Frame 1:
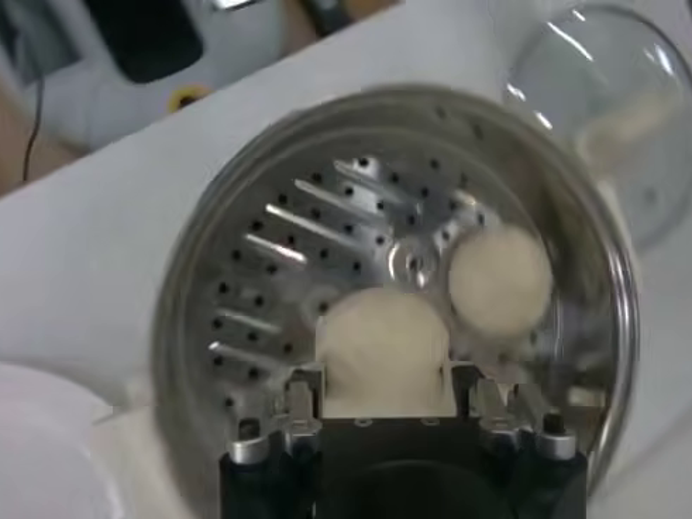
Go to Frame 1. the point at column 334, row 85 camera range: 18.8 in
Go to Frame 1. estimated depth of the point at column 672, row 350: 22.1 in
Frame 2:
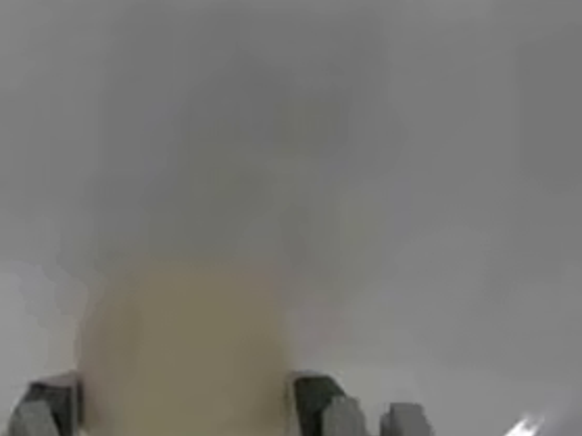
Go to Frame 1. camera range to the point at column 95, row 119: 35.9 in
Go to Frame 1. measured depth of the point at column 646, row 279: 21.8 in
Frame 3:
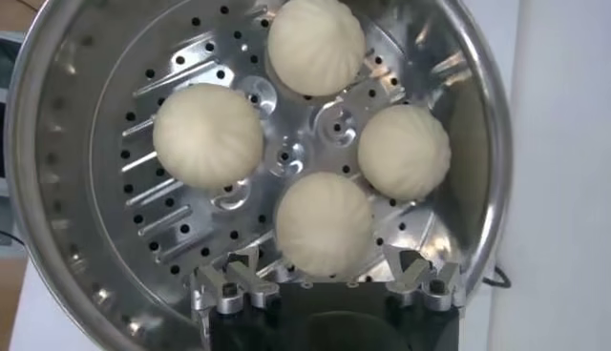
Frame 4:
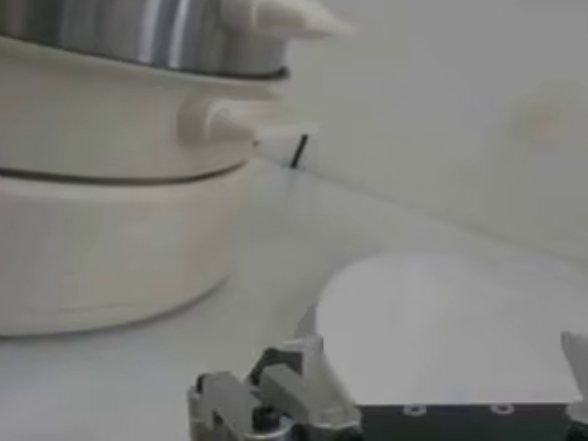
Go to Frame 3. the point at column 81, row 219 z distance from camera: 7.8 in
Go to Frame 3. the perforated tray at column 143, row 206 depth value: 9.1 in
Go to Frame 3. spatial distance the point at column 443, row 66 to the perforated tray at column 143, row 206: 9.8 in
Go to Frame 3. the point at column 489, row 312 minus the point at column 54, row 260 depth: 11.5 in
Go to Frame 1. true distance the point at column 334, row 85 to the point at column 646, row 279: 17.3 in
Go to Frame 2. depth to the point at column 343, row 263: 9.6 in
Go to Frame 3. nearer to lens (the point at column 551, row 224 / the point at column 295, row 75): the point at column 295, row 75
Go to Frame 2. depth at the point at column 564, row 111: 10.0 in
